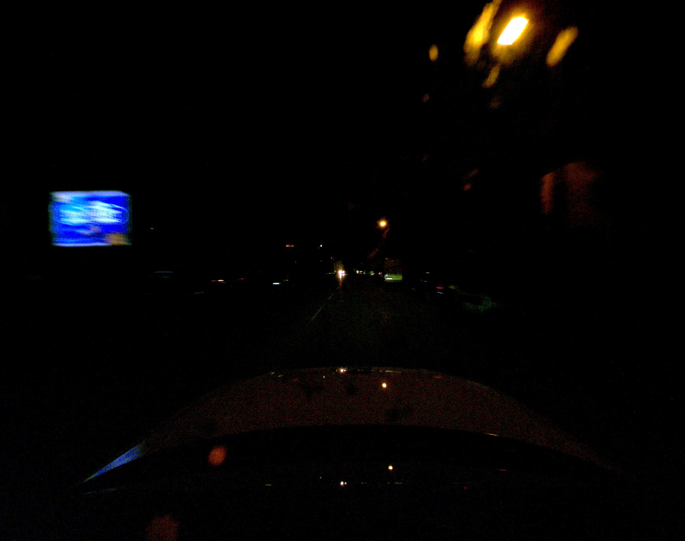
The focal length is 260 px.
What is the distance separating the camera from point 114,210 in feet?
39.8

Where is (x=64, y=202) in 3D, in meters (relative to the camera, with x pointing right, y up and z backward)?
(-13.47, 3.13, -12.22)

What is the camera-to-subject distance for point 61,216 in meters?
12.1

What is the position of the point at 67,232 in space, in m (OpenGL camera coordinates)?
(-13.31, 1.74, -12.21)

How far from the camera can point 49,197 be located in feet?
41.8

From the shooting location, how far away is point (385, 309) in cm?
940

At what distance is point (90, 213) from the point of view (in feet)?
39.9

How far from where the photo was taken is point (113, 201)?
12148 mm

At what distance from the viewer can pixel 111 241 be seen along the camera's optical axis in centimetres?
1213

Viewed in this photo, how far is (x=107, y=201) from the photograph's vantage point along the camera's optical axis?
1210 cm

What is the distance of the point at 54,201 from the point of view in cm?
1212

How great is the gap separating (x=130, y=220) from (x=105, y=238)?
1540 millimetres

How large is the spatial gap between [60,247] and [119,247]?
277cm

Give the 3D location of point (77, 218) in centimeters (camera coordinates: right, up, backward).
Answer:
(-1281, 238, -1218)
